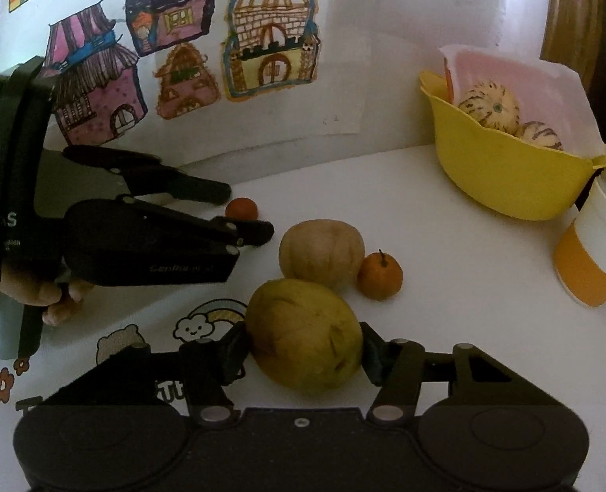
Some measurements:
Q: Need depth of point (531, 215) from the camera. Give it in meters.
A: 0.206 m, roughly.
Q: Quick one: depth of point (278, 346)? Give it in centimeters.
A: About 10.3 cm from the camera.
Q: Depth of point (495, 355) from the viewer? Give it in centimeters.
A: 15.0 cm, roughly.
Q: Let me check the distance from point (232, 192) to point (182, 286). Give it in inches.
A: About 4.1 in.
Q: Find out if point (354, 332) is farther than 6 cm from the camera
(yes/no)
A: yes
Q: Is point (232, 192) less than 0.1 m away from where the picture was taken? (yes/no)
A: no
